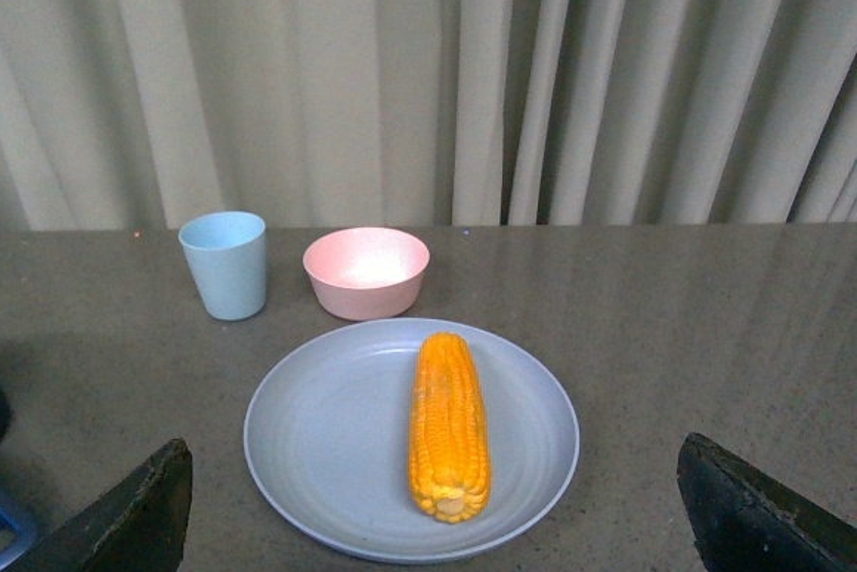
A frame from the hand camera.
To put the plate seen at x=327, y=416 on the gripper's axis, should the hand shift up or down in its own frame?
down

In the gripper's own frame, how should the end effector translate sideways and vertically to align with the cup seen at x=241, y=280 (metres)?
left: 0.136 metres, down: 0.161 metres

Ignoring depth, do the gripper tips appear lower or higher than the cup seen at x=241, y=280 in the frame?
lower

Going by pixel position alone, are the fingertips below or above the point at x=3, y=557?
above

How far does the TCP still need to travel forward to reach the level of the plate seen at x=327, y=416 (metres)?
0.262 metres

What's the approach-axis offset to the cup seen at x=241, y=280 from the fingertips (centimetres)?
39.5 centimetres

